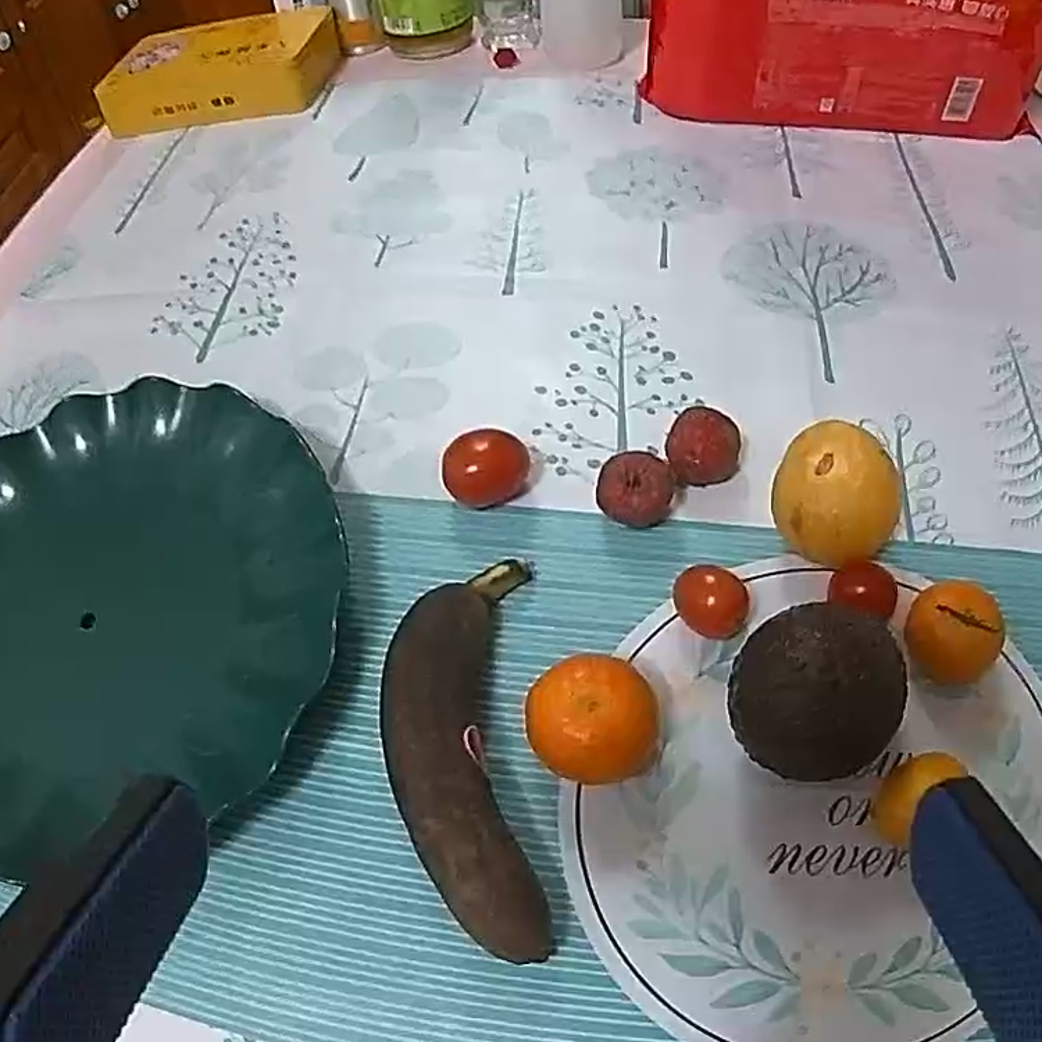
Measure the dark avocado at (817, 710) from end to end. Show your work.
Real size ≈ 5.8 cm
Edge pixels: (817, 602), (817, 780)
Size in the image = 780 - 602 = 178 px
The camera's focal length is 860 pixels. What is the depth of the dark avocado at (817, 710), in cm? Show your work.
Depth = focal length · real size / size in the image = 860 · 5.8 / 178 = 28.0 cm
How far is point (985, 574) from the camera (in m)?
0.334
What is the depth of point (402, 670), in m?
0.294
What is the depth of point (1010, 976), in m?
0.078
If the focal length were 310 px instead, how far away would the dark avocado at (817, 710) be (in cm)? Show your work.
Depth = focal length · real size / size in the image = 310 · 5.8 / 178 = 10.1 cm
